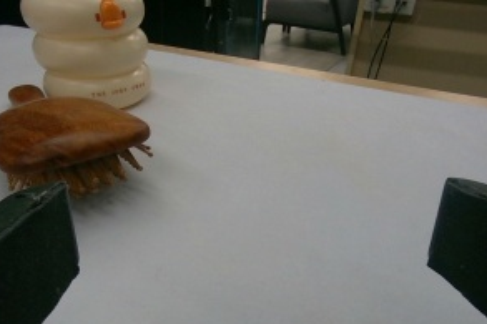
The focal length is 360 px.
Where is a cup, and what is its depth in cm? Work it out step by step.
Pixel: (92, 52)
Endpoints: (34, 54), (145, 54)
Apparent size = 145 − 34 = 111 px
Actual size ≈ 9.6 cm
Depth = focal length × actual size / apparent size = 360 × 9.6 / 111 = 31.1 cm
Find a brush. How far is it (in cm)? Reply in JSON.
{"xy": [68, 137], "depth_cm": 18.7}
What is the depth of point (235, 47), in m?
2.166
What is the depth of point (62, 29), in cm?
29.1
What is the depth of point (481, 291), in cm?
8.2
